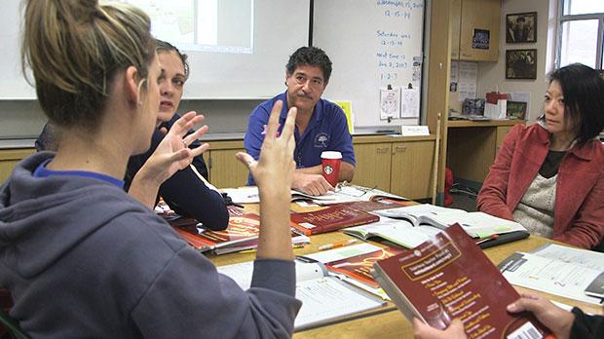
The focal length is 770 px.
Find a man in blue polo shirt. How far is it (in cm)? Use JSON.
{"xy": [309, 123], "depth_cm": 312.4}
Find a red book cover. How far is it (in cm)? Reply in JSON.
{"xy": [331, 219], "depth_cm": 222.0}
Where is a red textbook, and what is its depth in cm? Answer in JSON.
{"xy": [226, 237], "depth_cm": 199.6}
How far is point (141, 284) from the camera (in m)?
1.29
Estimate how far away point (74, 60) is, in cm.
132.2
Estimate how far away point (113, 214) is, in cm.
130.1
